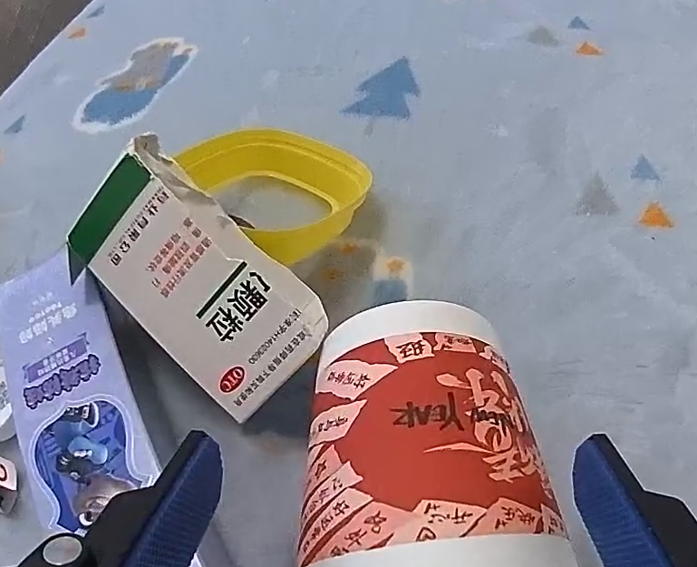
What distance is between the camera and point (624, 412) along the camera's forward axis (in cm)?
16.7

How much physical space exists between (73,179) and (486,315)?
0.207 meters

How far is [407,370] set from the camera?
0.124 m

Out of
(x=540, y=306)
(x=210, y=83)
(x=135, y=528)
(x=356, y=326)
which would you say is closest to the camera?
(x=135, y=528)

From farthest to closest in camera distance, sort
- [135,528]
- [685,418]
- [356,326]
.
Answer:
1. [685,418]
2. [356,326]
3. [135,528]

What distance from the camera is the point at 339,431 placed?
0.121 m

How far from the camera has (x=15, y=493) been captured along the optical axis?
16.4 centimetres

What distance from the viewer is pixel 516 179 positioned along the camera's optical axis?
0.750 feet

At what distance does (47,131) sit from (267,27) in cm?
14.5

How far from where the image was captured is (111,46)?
1.059 feet

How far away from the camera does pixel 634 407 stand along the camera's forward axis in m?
0.168

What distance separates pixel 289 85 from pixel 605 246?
0.174 m

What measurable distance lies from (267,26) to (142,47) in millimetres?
82

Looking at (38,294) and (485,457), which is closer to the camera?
(485,457)

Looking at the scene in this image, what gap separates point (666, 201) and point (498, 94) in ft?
0.325

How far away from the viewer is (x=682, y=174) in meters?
0.225

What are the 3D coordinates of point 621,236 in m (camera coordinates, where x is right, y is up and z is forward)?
(0.111, 0.020, 0.208)

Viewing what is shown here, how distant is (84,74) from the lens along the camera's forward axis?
307mm

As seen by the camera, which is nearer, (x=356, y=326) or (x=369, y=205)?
(x=356, y=326)

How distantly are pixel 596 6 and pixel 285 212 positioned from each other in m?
0.262

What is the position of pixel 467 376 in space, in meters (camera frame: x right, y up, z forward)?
(0.027, -0.021, 0.124)

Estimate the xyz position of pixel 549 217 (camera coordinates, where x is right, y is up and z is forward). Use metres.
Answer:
(0.082, 0.027, 0.215)

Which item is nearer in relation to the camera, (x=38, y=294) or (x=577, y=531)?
(x=577, y=531)
